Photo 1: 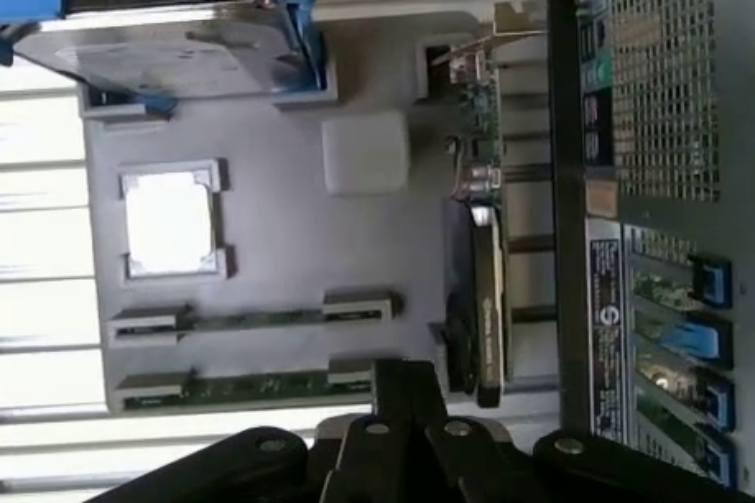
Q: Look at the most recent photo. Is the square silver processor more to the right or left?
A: Left
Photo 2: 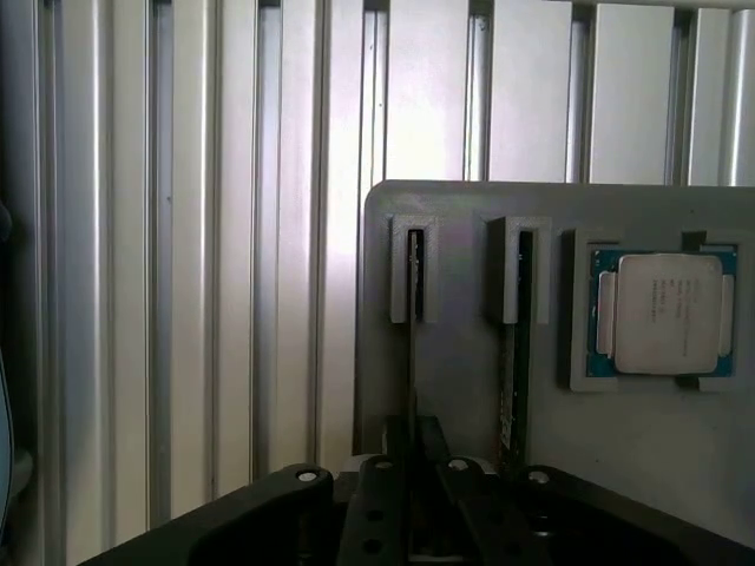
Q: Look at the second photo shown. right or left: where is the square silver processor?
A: Right
